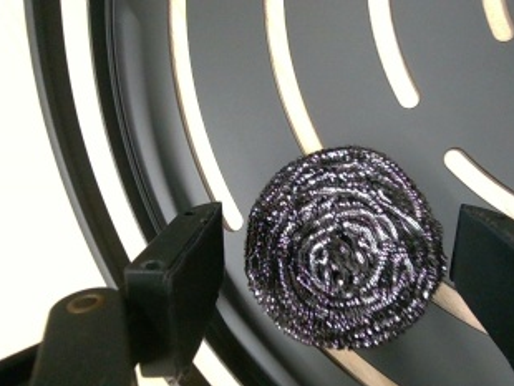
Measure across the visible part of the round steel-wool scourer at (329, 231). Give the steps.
Actual span: about 5.5 cm
Edges: (284, 169), (401, 332)
Apparent span = sqrt((401 - 284)^2 + (332 - 169)^2) = 201 px
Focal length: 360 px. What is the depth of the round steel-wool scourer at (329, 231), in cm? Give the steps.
Distance = focal length * actual span / apparent span = 360 * 5.5 / 201 = 9.9 cm
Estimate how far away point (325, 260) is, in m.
0.10
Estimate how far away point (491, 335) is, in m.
0.08
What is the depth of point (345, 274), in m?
0.10
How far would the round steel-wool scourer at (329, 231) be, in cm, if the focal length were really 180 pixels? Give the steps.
Distance = focal length * actual span / apparent span = 180 * 5.5 / 201 = 4.9 cm
